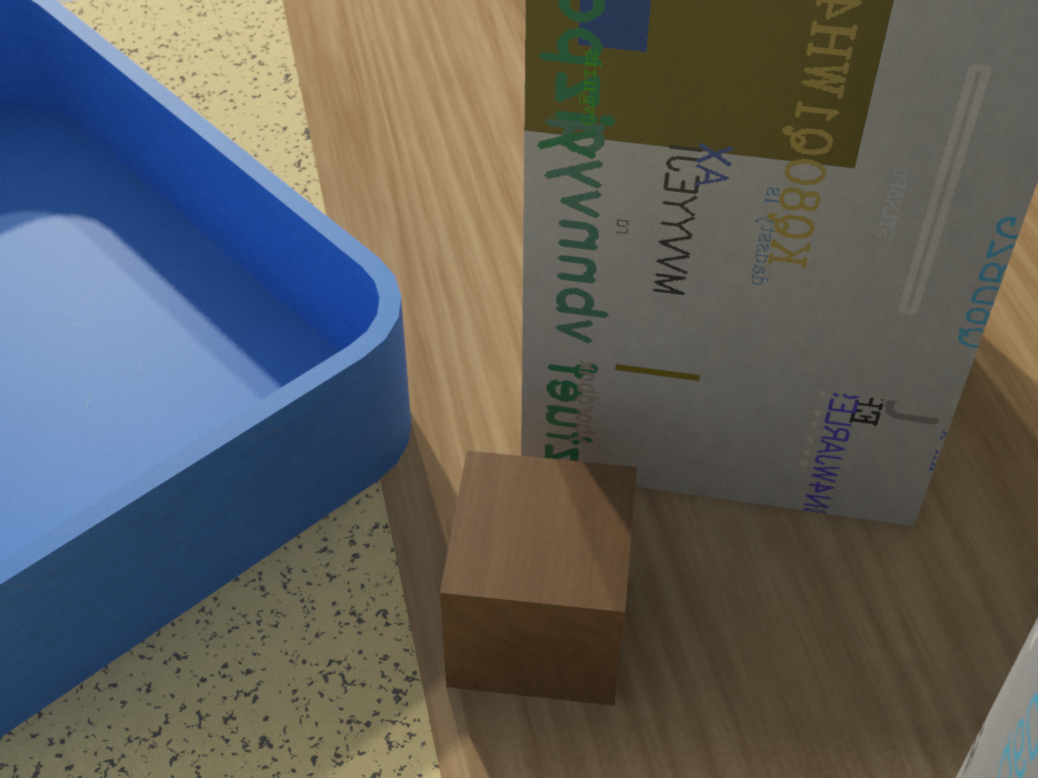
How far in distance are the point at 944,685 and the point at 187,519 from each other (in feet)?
0.43

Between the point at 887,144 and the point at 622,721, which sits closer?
the point at 887,144

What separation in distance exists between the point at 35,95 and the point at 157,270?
0.07 m

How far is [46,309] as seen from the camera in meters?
0.29

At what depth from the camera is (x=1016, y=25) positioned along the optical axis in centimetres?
18.2

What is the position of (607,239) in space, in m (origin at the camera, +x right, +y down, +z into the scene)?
(0.014, -0.024, 0.221)

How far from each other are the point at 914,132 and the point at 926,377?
5.0 centimetres

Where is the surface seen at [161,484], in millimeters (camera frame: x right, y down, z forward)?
(-57, 15, 223)

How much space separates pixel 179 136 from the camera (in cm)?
29.1

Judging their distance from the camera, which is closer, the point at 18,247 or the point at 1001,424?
the point at 1001,424

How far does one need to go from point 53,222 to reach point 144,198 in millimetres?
21

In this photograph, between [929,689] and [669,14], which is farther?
[929,689]

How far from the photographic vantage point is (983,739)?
13.6 centimetres

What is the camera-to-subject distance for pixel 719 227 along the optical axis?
0.707 ft

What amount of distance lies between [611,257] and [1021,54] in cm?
6.9

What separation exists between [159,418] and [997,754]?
0.619ft

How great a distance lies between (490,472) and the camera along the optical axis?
23.3 cm

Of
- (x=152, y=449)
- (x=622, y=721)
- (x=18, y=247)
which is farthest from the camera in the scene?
(x=18, y=247)

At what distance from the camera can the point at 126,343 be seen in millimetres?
287

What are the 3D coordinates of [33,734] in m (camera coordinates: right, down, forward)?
(-0.080, 0.057, 0.232)

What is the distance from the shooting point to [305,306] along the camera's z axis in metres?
0.29

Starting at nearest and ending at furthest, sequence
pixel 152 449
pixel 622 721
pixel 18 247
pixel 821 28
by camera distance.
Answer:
pixel 821 28 → pixel 622 721 → pixel 152 449 → pixel 18 247

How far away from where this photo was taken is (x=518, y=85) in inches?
13.86
